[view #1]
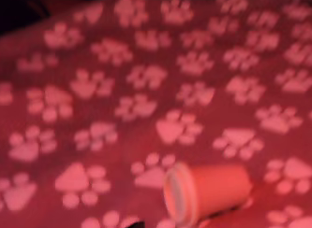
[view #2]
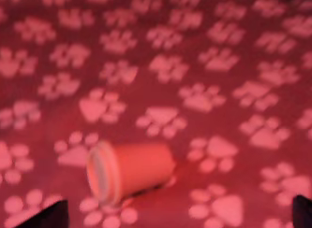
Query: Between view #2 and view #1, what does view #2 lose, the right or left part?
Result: left
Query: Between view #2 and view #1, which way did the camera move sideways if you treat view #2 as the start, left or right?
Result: left
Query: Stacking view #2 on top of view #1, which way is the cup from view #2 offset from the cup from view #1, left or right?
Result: left
